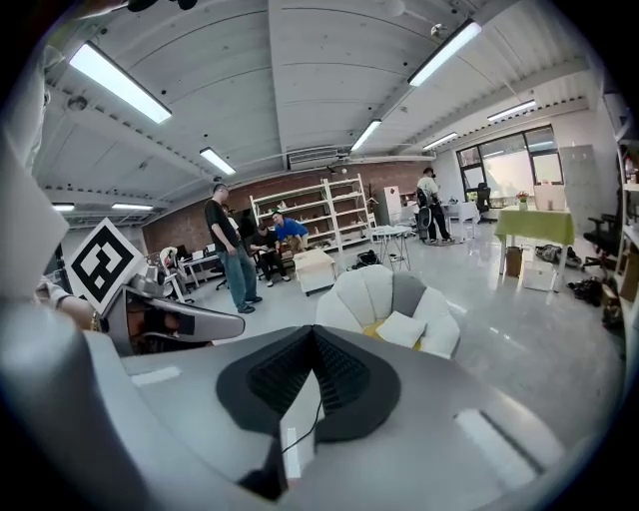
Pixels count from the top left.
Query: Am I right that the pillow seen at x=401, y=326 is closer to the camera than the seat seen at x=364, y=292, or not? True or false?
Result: true
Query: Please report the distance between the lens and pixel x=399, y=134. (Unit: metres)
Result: 3.18
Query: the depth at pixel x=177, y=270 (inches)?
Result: 91
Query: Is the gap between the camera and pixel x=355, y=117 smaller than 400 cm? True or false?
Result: true
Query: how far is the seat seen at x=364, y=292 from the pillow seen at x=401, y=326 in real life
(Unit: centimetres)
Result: 32
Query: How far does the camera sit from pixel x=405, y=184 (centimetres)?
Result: 466
